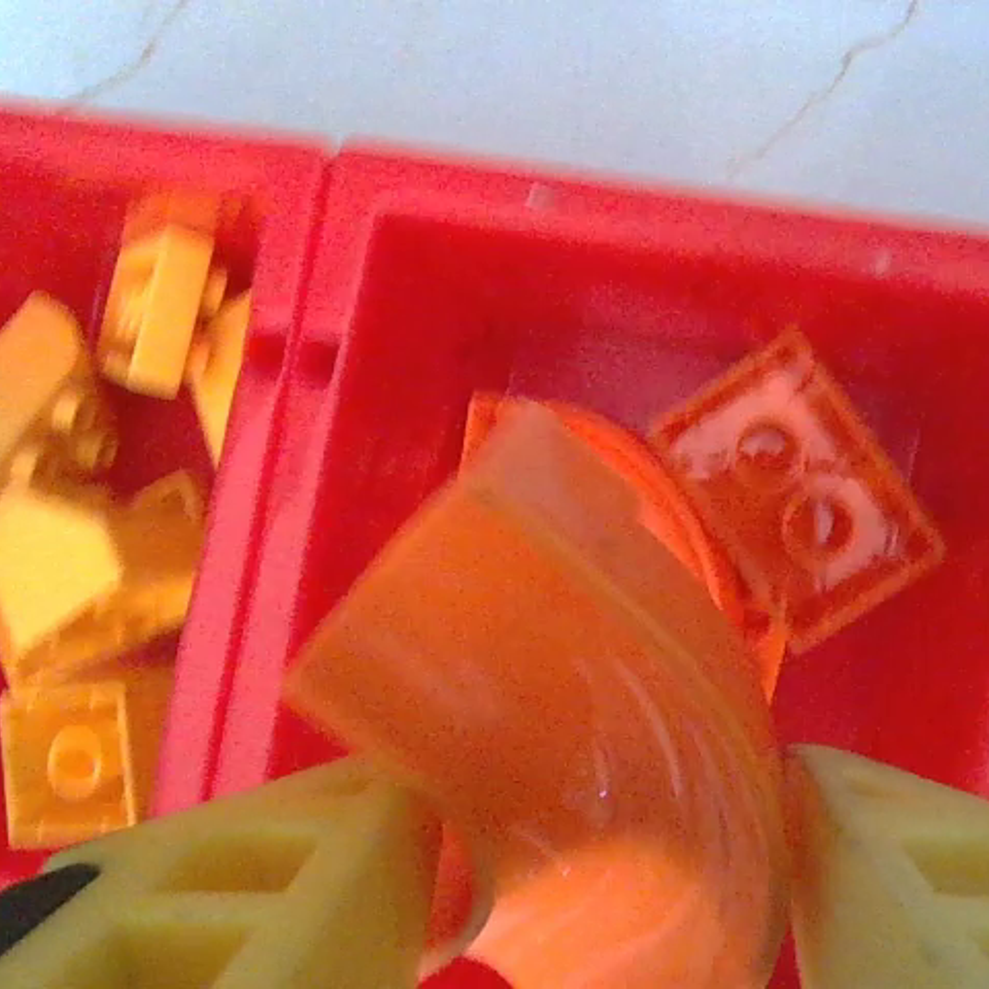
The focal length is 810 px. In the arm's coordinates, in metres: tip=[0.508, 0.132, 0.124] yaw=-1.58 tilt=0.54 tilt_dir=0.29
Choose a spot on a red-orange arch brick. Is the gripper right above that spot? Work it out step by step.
Red-orange arch brick: at (544, 641)
Where the gripper would land: (611, 783)
Offset right in the picture ≈ -0.001 m
Offset up in the picture ≈ 0.020 m
Picture right, in the arm's axes = (cos(yaw), sin(yaw)) = (cos(-1.58), sin(-1.58)) = (-0.009, -1.000)
Picture up, in the arm's axes = (-sin(yaw), cos(yaw)) = (1.000, -0.009)
Move = offset right × picture right + offset up × picture up = -0.001 × (-0.009, -1.000) + 0.020 × (1.000, -0.009) = (0.020, 0.001) m
Target = tip + move = (0.508, 0.132) + (0.020, 0.001) = (0.528, 0.133) m
Length of the move = √(0.020² + 0.001²) = 0.02002 m
Lined up (within 0.02 m)? 0.02002 ≥ 0.02, so no
